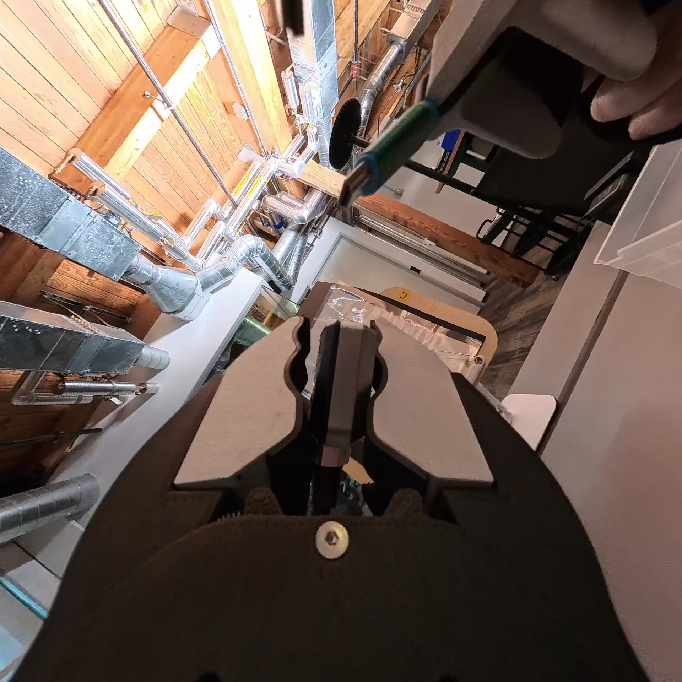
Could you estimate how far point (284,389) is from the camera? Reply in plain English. The z-distance from the camera to point (284,389) is 8.7 cm.
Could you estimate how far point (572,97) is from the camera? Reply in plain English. The z-distance from the camera to point (572,97) is 12.7 cm.
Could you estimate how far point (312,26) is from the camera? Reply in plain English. The z-distance from the camera to point (312,26) is 216.3 cm.
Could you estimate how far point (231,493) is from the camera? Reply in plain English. The z-distance from the camera to point (231,493) is 6.2 cm.
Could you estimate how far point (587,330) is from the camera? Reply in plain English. The z-distance from the camera to point (587,330) is 47.6 cm.
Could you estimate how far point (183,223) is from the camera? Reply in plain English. The z-distance from the camera to point (183,223) is 305.6 cm.
